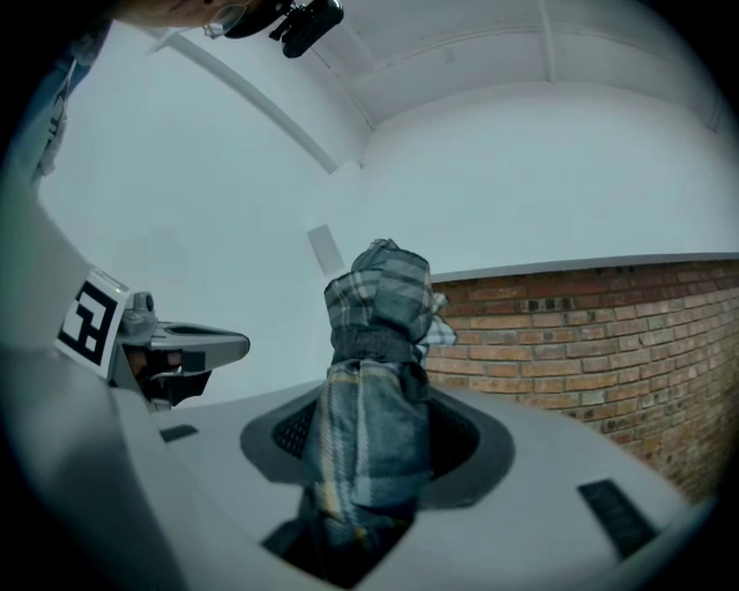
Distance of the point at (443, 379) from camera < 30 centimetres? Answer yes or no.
No.
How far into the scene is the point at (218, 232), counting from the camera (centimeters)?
46.2 centimetres.
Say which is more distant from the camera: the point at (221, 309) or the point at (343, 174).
The point at (343, 174).
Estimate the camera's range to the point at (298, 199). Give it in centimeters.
75.9 centimetres.
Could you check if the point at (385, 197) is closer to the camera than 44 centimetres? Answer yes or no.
No.
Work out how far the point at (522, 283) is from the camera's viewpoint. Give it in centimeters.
56.6 centimetres.
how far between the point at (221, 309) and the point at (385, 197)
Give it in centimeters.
91.3 centimetres.
